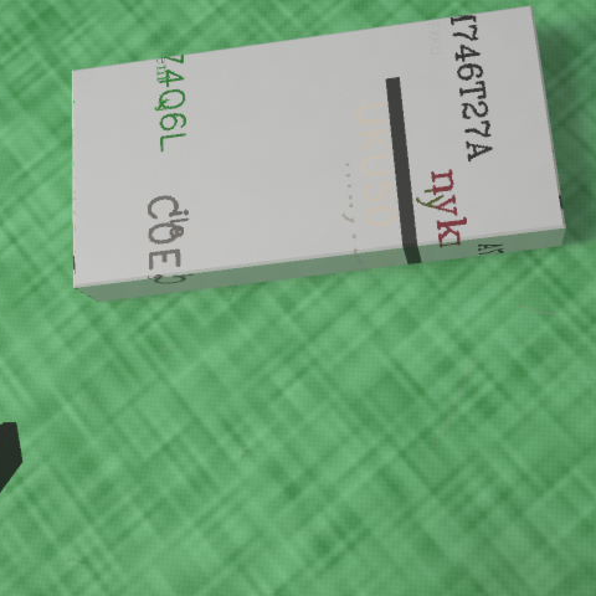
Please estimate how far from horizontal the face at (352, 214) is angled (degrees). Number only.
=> 0
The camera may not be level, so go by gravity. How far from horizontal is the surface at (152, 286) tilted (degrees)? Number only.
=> 90
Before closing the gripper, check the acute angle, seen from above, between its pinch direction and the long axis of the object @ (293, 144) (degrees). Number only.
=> 6
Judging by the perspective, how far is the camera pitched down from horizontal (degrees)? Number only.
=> 72
